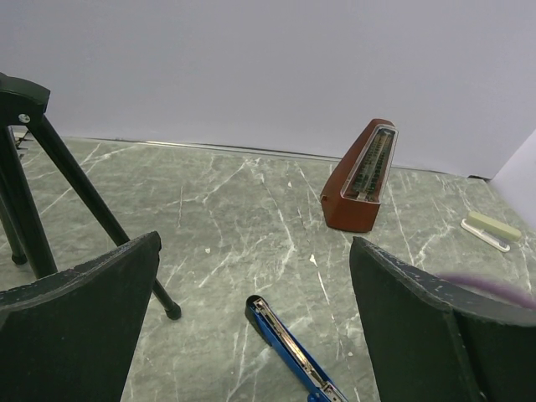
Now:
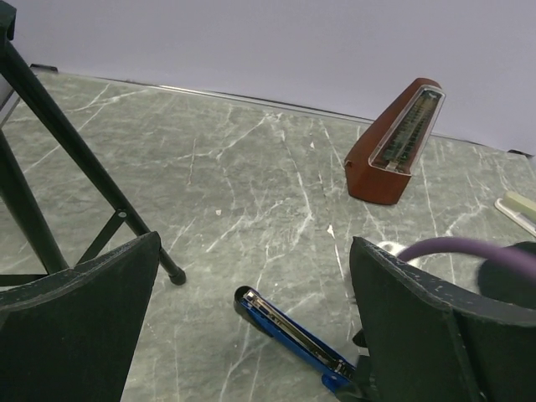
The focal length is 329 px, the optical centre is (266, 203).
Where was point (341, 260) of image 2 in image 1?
[325, 286]
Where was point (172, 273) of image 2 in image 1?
[168, 308]
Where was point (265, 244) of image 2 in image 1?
[253, 276]
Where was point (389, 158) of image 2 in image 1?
[359, 190]
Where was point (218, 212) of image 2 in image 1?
[207, 250]
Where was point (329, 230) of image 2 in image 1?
[311, 259]
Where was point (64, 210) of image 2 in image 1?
[63, 259]
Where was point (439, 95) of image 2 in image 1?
[393, 132]
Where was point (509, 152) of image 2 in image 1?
[469, 177]
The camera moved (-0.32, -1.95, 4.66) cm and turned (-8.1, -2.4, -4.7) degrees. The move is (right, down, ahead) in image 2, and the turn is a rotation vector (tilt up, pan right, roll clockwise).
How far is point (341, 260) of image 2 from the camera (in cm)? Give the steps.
Match in image 1: (325, 286)
Lens distortion: small
Corrected for the turn = (325, 286) rotated by (8.1, 2.4, 4.7) degrees = (333, 243)
Disparity in y = 243 - 260 = -17 px
Pixels from centre = 243 - 203 = 40 px
Depth = (focal length × move down - pixels from centre × move ahead) / disparity = (329 × (-1.95) - 40 × 4.66) / (-17) = (-641.55 - 186.4) / (-17) = -827.95 / (-17) = 48.7 cm
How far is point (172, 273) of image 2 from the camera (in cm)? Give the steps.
Match in image 1: (168, 308)
Lens distortion: small
Corrected for the turn = (168, 308) rotated by (8.1, 2.4, 4.7) degrees = (180, 250)
Disparity in y = 250 - 273 = -23 px
Pixels from centre = 250 - 203 = 47 px
Depth = (focal length × move down - pixels from centre × move ahead) / disparity = (329 × (-1.95) - 47 × 4.66) / (-23) = (-641.55 - 219.02) / (-23) = -860.57 / (-23) = 37.4 cm
